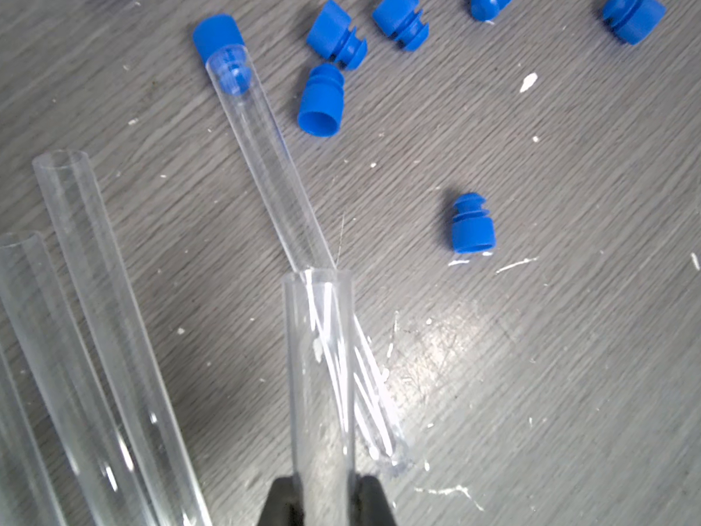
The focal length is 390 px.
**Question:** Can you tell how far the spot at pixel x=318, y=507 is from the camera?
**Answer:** Looks like 3.3 inches.

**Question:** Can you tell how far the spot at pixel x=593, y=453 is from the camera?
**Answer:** Looks like 7.2 inches.

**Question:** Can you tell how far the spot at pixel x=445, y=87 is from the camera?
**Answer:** Looks like 6.6 inches.

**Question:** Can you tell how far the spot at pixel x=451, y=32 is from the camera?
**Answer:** Looks like 6.7 inches.

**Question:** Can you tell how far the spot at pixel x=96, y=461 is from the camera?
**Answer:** Looks like 4.6 inches.

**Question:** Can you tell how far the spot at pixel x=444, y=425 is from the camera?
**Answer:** Looks like 6.3 inches.

